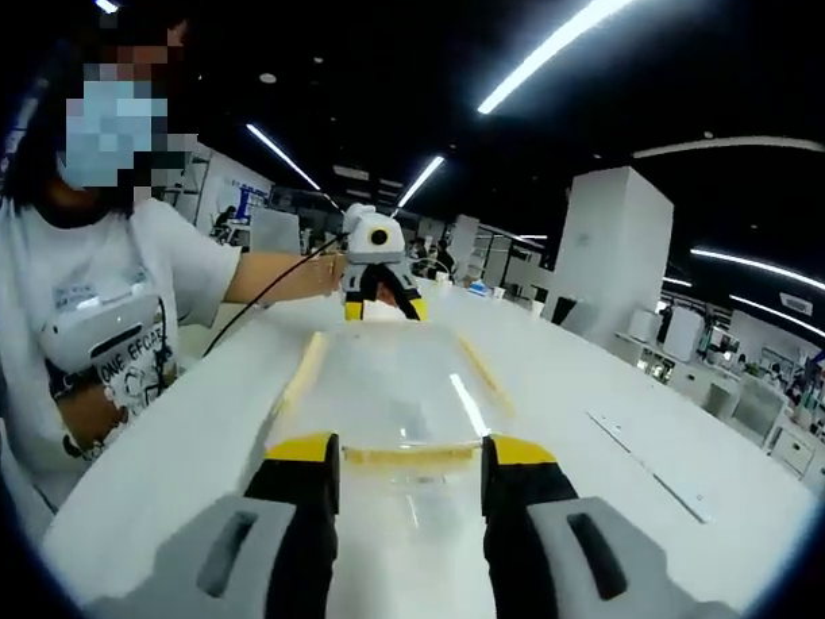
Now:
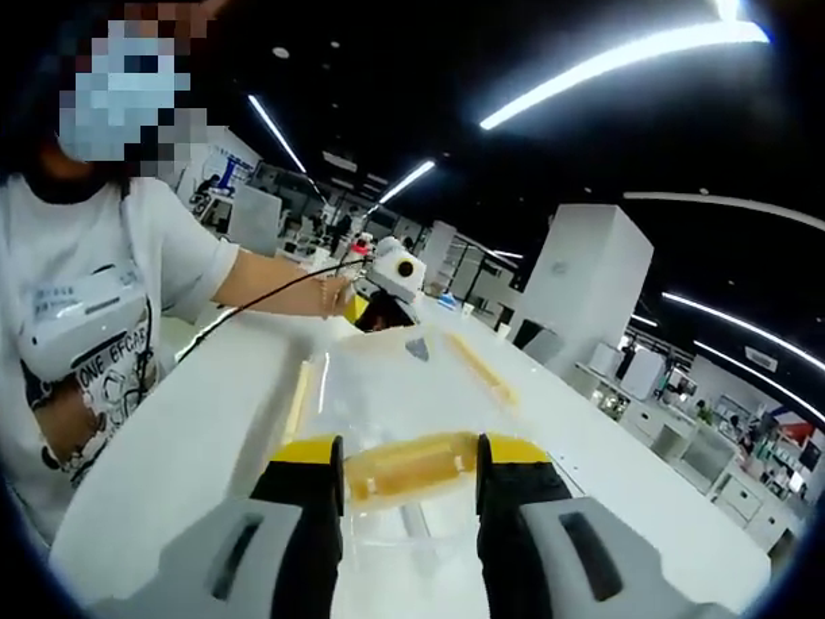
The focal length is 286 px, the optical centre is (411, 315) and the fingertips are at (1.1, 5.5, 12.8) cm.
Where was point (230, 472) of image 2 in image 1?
[244, 458]
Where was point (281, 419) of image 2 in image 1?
[282, 410]
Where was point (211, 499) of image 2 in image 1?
[219, 490]
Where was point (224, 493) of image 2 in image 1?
[236, 482]
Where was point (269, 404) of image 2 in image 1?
[280, 391]
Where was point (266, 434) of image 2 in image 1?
[271, 424]
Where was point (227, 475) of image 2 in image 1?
[242, 461]
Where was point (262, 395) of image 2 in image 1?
[274, 382]
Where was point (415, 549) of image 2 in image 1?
[422, 529]
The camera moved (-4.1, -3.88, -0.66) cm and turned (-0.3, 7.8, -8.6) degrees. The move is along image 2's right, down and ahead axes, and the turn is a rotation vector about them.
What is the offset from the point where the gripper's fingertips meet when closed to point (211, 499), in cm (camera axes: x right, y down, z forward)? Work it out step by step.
Match in image 1: (219, 490)
Lens distortion: too large to triangulate
Depth by eye ≈ 13.6 cm
Right of the camera ≈ -14.6 cm
Down from the camera ≈ 13.4 cm
From the fingertips = (right, down, depth) - fingertips = (-14.6, 13.4, 13.6) - (1.1, 5.5, 12.8) = (-15.7, 7.9, 0.8) cm
Between the fingers? no
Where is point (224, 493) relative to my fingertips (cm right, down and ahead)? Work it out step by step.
Match in image 1: (236, 482)
Lens distortion: too large to triangulate
Depth by eye ≈ 14.8 cm
Right of the camera ≈ -14.1 cm
Down from the camera ≈ 13.4 cm
From the fingertips = (right, down, depth) - fingertips = (-14.1, 13.4, 14.8) - (1.1, 5.5, 12.8) = (-15.2, 7.9, 2.0) cm
Between the fingers? no
